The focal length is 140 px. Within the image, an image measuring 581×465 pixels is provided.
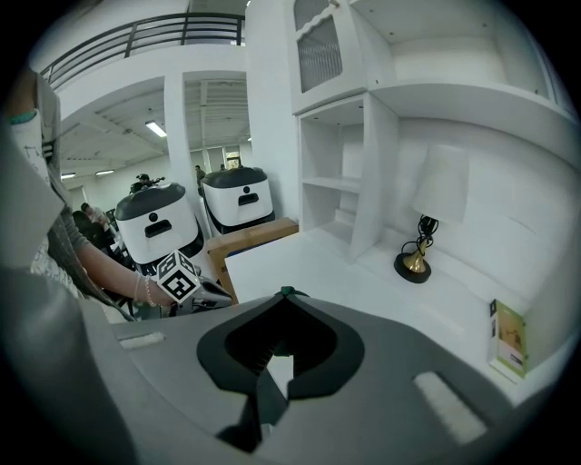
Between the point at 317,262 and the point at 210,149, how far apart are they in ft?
17.749

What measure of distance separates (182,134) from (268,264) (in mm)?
1705

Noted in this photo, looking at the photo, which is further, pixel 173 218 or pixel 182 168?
pixel 182 168

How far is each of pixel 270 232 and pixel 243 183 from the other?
1.404 ft

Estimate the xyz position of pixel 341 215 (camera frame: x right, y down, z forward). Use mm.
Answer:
(282, -69, 685)

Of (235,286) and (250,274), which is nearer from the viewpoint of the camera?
(235,286)

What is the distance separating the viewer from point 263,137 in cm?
122.6

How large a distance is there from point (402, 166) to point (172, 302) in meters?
0.797

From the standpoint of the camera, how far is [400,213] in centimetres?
44.2

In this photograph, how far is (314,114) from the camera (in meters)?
0.376

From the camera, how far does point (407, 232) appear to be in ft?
1.427

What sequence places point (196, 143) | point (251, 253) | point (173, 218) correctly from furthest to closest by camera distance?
point (196, 143) → point (173, 218) → point (251, 253)

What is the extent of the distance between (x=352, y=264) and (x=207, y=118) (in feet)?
14.178

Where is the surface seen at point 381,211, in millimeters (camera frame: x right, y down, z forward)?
(334, -63, 429)

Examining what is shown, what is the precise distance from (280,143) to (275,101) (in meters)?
0.378

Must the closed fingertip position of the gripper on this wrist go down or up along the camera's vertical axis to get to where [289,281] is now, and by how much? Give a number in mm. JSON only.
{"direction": "down", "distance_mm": 107}

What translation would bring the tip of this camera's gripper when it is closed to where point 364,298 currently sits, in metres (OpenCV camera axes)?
(0.214, 0.134, 0.212)

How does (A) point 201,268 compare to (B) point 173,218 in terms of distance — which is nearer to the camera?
(B) point 173,218

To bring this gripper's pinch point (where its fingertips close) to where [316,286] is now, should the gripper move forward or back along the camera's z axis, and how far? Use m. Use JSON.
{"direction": "forward", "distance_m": 0.268}

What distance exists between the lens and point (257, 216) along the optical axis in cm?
110.0

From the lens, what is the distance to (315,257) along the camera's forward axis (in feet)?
1.608

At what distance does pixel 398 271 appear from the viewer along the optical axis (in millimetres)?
358

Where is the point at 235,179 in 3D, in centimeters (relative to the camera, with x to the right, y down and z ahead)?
(-37.3, -35.5, 91.9)

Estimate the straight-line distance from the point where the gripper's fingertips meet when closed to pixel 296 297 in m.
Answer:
0.016

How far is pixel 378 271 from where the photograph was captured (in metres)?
0.388

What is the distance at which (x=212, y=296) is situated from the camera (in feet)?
0.956

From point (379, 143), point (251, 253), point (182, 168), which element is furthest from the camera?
point (182, 168)
